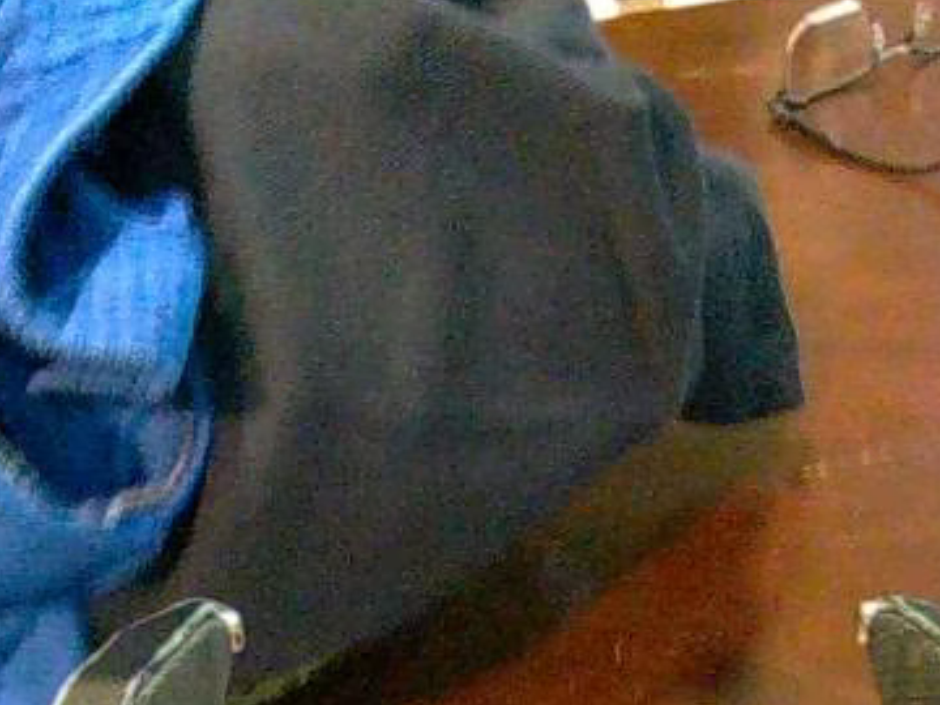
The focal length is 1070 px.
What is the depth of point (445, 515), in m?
0.224
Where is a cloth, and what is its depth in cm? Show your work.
Location: (492, 265)
Edge pixels: (205, 10), (503, 547)
Span in pixels = sqrt((503 - 205)**2 + (547 - 10)**2) = 614 px
Actual span ~ 12.8 cm
Distance from the camera = focal length * actual span / span in pixels = 1070 * 12.8 / 614 = 22.3 cm
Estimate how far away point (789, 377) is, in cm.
31.8
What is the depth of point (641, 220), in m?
0.231
